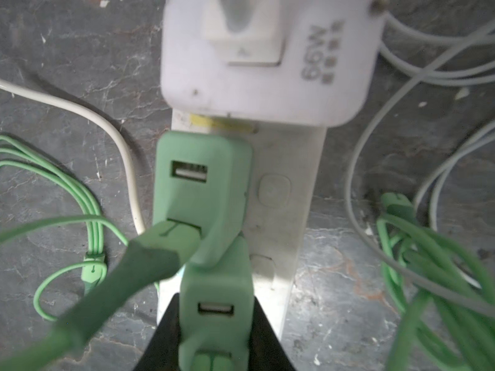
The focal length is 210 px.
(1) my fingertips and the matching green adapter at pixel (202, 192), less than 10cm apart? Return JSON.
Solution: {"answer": true}
